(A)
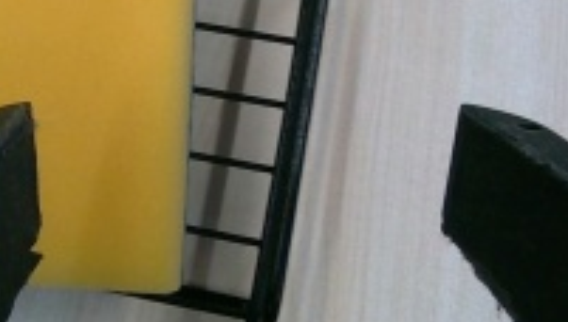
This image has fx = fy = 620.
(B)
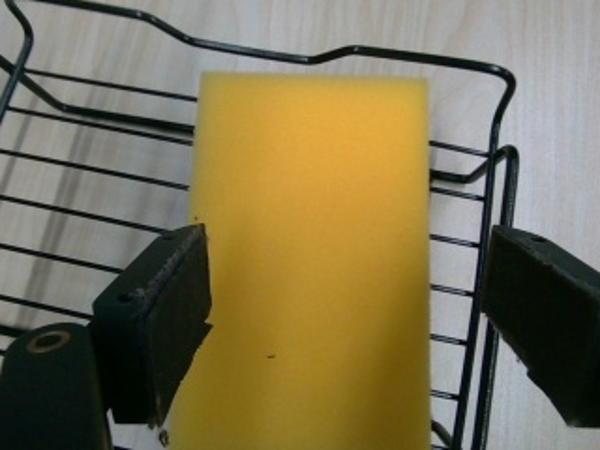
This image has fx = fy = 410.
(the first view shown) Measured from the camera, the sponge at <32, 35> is 123 millimetres away.
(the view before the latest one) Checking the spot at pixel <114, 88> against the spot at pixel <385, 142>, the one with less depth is the spot at pixel <114, 88>.
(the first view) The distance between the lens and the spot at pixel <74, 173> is 121 millimetres.
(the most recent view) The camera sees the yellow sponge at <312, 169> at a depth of 116 millimetres.
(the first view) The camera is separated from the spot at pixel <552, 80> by 203 millimetres.
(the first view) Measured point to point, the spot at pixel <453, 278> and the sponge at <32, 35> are 135 millimetres apart.
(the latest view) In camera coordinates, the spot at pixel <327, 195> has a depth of 114 millimetres.
